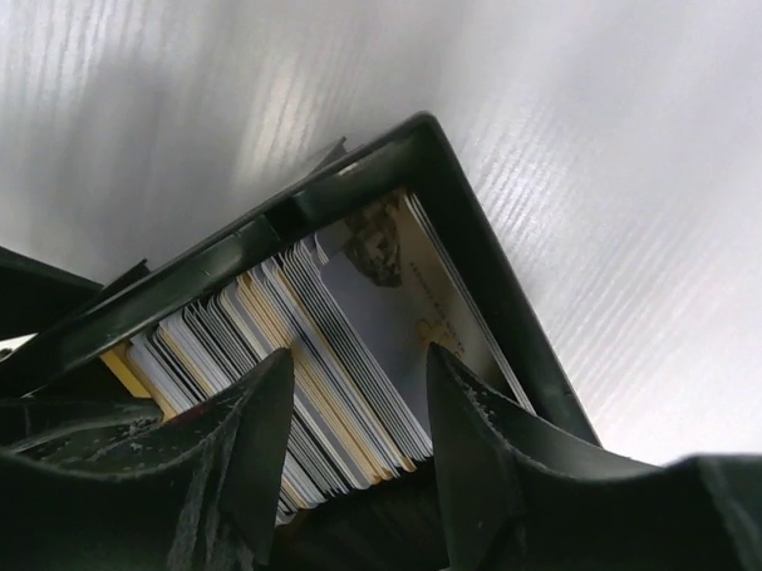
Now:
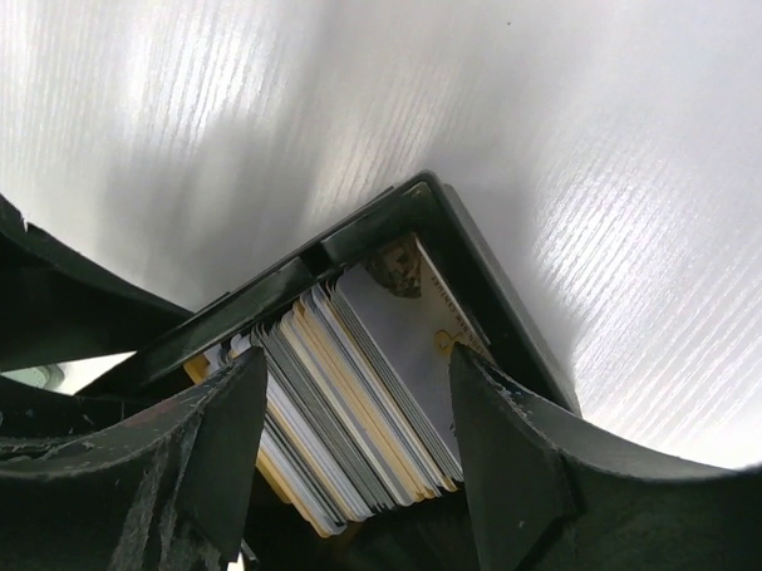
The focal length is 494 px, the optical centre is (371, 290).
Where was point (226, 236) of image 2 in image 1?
[134, 193]
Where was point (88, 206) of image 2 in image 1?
out of view
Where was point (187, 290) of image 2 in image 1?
[86, 257]
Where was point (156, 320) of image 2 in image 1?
[51, 295]
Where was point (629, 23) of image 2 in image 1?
out of view
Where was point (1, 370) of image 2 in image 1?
out of view
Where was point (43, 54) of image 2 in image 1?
out of view
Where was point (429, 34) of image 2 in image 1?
out of view
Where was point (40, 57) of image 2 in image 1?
out of view
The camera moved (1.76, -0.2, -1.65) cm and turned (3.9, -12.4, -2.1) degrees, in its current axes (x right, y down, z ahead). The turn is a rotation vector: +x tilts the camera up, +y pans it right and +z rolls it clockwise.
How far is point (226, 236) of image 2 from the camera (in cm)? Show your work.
Same point in image 1: (134, 193)
Lens distortion: small
Without the rotation = (134, 193) rotated by (-3.9, 12.4, 2.1) degrees = (259, 227)
Disparity in x = 259 - 226 = 33 px
Pixels from centre = 259 - 371 = -112 px
Depth = (focal length * move right - pixels from centre * move ahead) / disparity = (494 * 1.76 - (-112) * (-1.65)) / 33 = (869.44 - 184.8) / 33 = 684.64 / 33 = 20.7 cm
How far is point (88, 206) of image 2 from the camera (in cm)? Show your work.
Same point in image 1: out of view, so can't triangulate
Depth ≈ 22.9 cm
